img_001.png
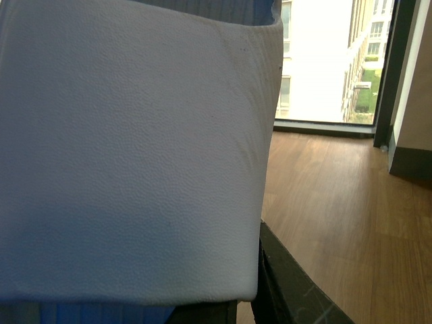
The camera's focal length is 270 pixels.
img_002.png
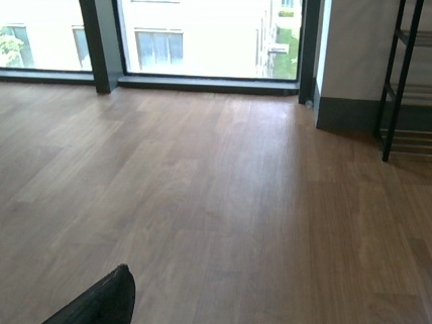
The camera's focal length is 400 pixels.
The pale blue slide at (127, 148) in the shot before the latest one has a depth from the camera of 6.0 cm.
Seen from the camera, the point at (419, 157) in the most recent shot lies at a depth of 118.4 cm.
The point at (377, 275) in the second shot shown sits 75.5 cm from the camera.
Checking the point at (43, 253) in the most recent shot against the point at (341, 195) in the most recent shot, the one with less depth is the point at (43, 253) in the most recent shot.
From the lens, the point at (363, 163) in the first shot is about 107.6 cm away.
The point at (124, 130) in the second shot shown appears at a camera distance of 141.3 cm.
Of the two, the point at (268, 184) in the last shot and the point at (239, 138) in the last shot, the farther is the point at (239, 138) in the last shot.
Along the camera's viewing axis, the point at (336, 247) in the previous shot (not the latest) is 71.1 cm out.
